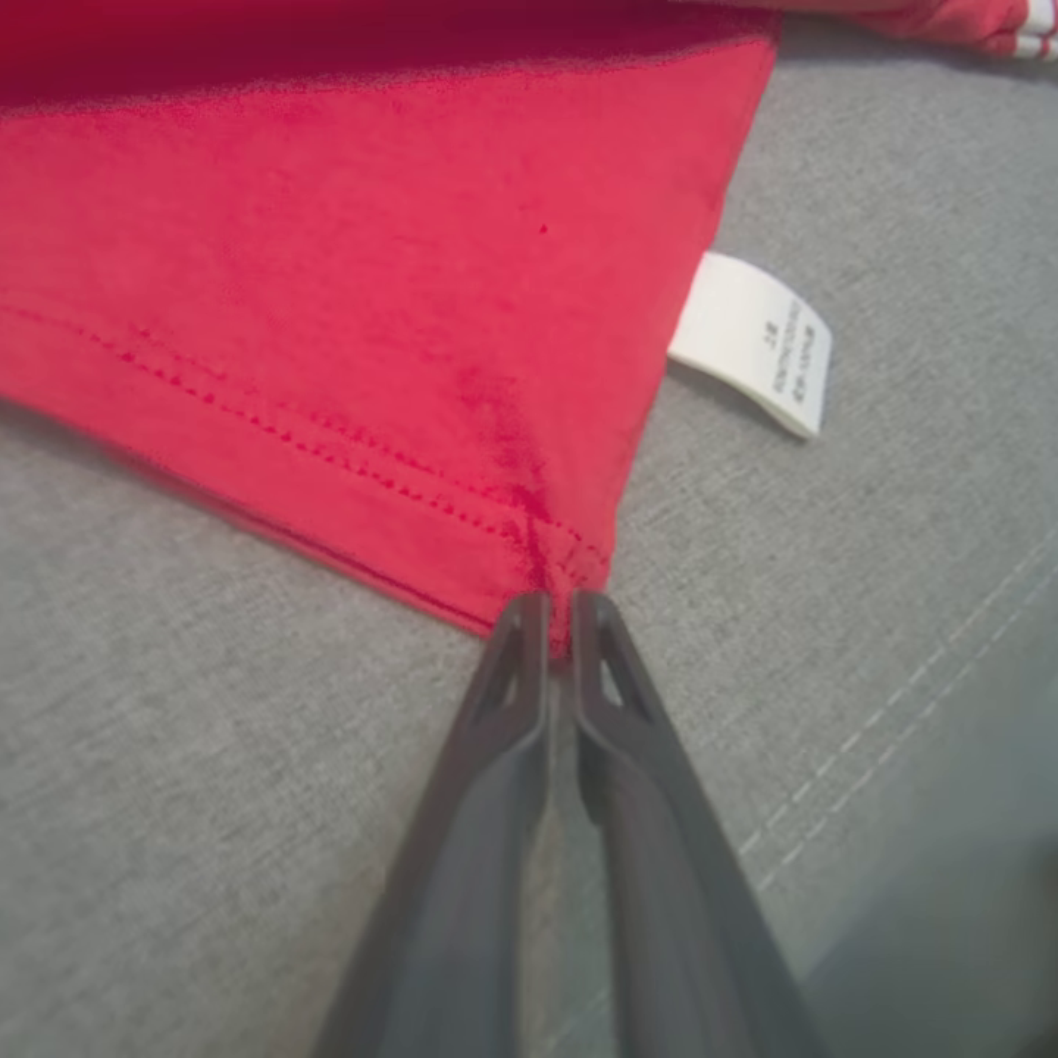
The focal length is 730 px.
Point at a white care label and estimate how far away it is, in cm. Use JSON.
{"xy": [758, 343], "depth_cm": 12.7}
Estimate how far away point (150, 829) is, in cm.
8.0
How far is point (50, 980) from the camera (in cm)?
7.3
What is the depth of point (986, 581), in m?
0.134
